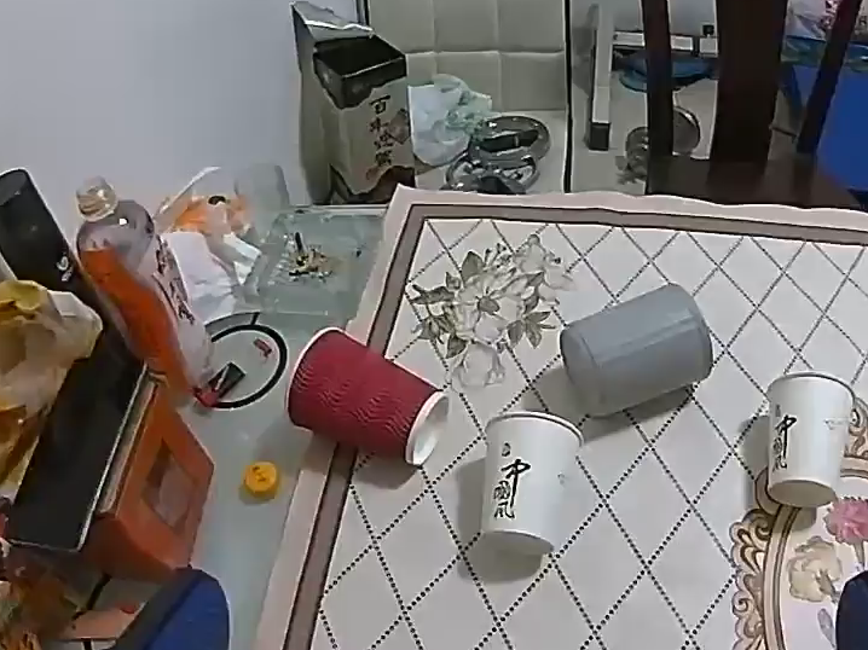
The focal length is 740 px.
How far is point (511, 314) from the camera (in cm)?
69.8
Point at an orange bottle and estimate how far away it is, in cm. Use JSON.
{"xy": [136, 282], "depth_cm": 53.9}
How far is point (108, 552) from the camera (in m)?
0.490
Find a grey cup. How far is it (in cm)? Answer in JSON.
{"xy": [637, 348], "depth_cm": 57.3}
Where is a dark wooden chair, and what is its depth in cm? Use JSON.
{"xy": [746, 46], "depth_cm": 123.0}
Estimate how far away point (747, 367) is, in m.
0.649
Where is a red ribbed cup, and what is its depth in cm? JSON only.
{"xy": [362, 396], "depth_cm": 56.0}
